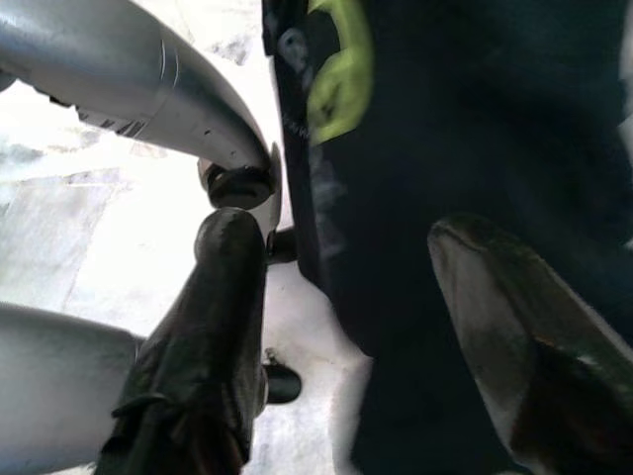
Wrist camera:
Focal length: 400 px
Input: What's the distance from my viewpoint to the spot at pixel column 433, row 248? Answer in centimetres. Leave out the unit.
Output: 10.0
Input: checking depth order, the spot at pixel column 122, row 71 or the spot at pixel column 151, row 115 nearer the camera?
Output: spot at pixel column 122, row 71
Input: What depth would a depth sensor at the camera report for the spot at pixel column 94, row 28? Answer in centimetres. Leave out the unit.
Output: 25.0
